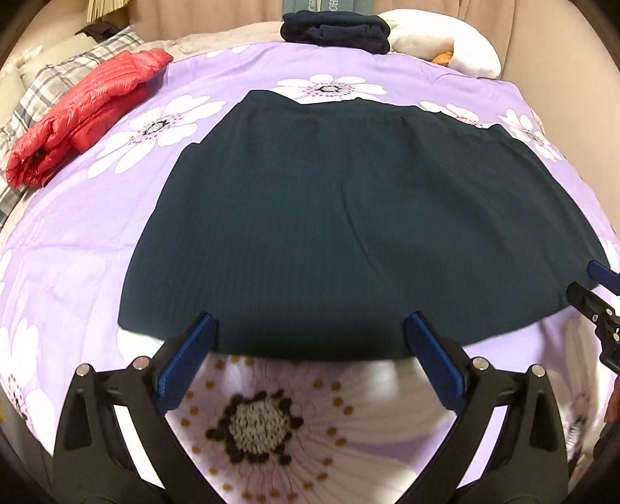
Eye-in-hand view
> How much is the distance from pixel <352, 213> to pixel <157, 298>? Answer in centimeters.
13.9 centimeters
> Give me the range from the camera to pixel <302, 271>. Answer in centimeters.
13.5 centimeters
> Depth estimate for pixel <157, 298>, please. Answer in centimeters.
12.3 centimeters
